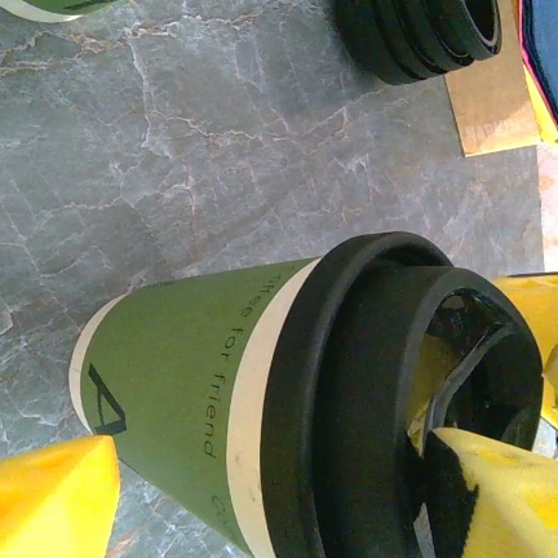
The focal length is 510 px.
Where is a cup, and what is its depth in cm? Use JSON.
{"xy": [277, 394], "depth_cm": 9.1}
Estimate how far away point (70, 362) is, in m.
0.175
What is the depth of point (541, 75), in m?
0.353
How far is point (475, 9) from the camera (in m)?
0.289
